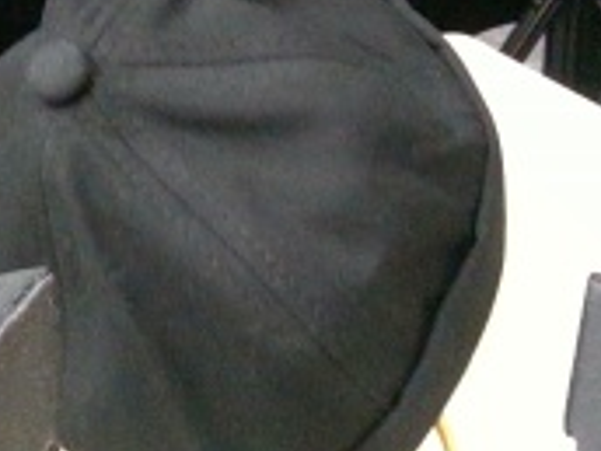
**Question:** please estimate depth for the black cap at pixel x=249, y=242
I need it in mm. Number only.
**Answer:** 183

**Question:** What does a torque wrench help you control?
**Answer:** How tightly a bolt is turned.

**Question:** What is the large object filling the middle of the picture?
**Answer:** It is a dark fabric cap with a round button on top.

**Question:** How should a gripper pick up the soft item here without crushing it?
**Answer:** Pinch a fold of fabric gently.

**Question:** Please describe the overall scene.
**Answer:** A dark cap seen close up takes up most of the view, resting over a bright, pale surface. Grey gripper parts show at the left and right edges, and a bit of something yellowish peeks out near the bottom. The background at the top is mostly dark.

